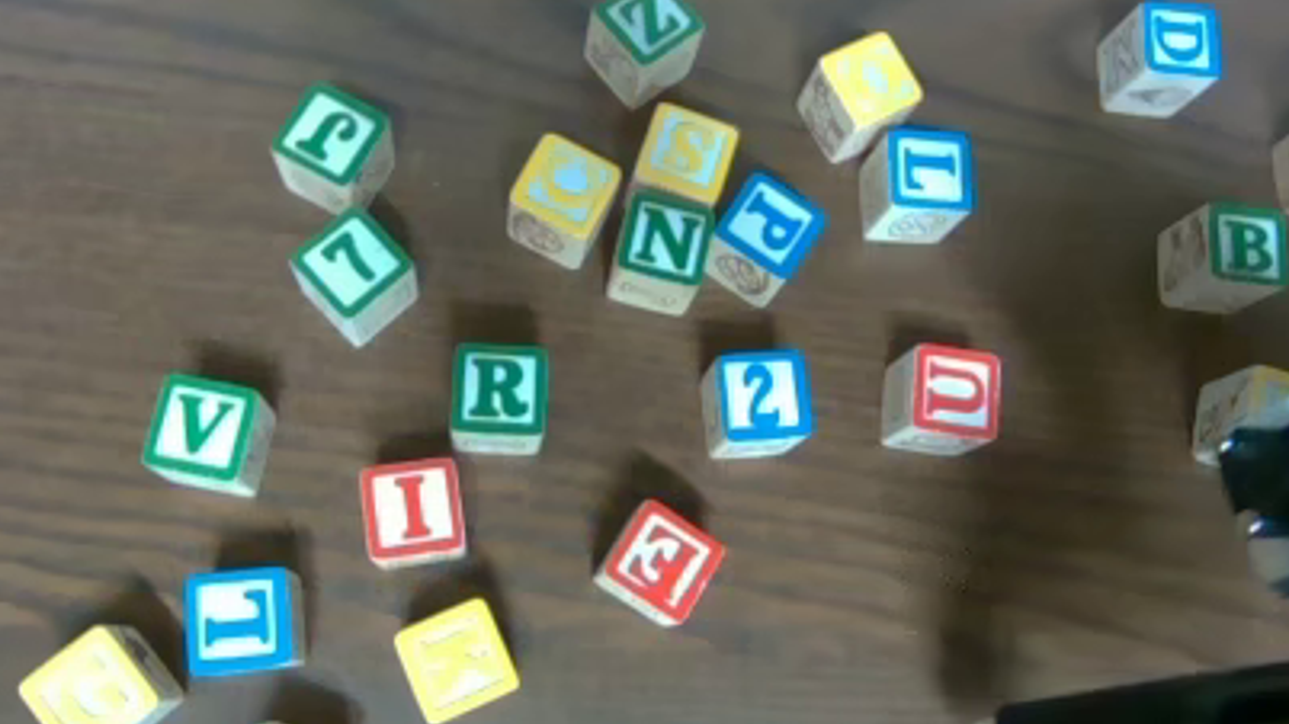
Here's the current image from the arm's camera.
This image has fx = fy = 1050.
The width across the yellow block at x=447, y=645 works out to 3.0 cm.
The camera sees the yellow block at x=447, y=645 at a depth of 31.7 cm.
